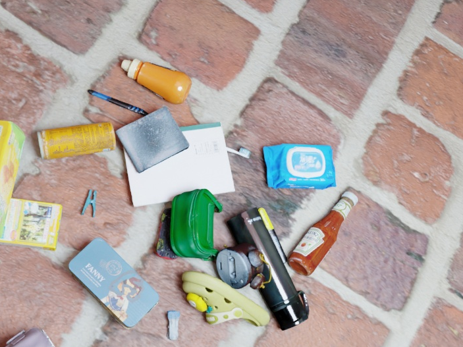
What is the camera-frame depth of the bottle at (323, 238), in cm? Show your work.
Edges: (353, 193), (295, 271)
Actual span across the view ≈ 20.1 cm
Span in pixels = √((353 − 295)² + (271 − 193)²) = 97 px
Focal length ≈ 600 px
Depth = focal length × actual span / span in pixels = 600 × 20.1 / 97 = 124.3 cm
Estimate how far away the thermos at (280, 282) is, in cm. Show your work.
Edges: (242, 212), (298, 324)
Actual span across the view ≈ 25.1 cm
Span in pixels = √((298 − 242)² + (324 − 212)²) = 125 px
Depth = focal length × actual span / span in pixels = 600 × 25.1 / 125 = 120.5 cm
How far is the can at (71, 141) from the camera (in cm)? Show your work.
Edges: (39, 145), (115, 135)
Actual span across the view ≈ 15.0 cm
Span in pixels = √((115 − 39)² + (145 − 135)²) = 77 px
Depth = focal length × actual span / span in pixels = 600 × 15.0 / 77 = 116.9 cm
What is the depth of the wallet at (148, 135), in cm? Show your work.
Edges: (126, 152), (178, 125)
Actual span across the view ≈ 11.6 cm
Span in pixels = √((178 − 126)² + (152 − 125)²) = 59 px
Depth = focal length × actual span / span in pixels = 600 × 11.6 / 59 = 118.0 cm
